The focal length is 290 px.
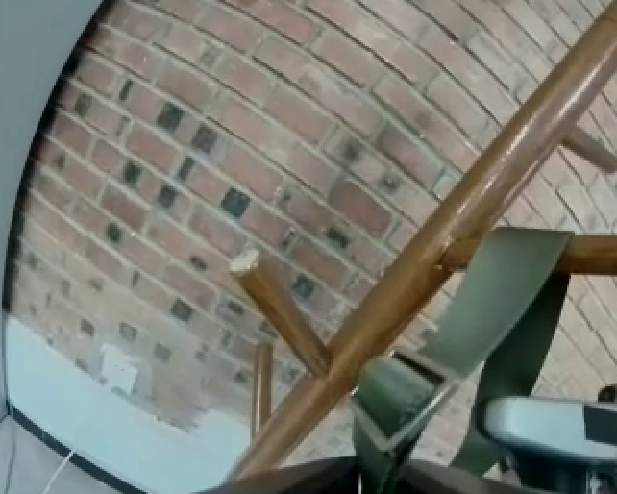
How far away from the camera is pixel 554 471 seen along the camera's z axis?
91mm

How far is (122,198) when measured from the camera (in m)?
0.522

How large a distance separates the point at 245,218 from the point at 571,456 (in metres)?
0.509

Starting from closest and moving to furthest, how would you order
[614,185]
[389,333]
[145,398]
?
[389,333], [614,185], [145,398]

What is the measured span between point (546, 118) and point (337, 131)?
36.2cm

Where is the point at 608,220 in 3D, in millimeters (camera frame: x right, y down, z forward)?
(611, -99, 425)

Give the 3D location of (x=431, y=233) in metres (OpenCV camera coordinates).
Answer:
(0.067, -0.009, 0.152)

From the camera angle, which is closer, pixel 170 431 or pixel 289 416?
pixel 289 416

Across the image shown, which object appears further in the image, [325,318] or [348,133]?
[325,318]

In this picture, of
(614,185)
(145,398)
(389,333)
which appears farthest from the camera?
(145,398)

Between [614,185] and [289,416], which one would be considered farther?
[614,185]

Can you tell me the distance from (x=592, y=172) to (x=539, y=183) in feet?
0.455

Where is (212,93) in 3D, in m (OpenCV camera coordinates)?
(-0.161, -0.254, 0.475)

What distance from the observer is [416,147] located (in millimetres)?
458

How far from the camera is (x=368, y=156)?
470mm

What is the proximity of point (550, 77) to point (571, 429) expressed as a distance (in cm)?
20.3

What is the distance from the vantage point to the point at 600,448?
0.233ft

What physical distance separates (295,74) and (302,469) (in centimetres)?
51.6

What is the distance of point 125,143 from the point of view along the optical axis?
1.646 ft

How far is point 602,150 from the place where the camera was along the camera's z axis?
5.99 inches

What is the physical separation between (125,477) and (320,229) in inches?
38.44

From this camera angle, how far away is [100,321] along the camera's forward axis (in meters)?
0.579

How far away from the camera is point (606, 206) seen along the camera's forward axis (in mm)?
421
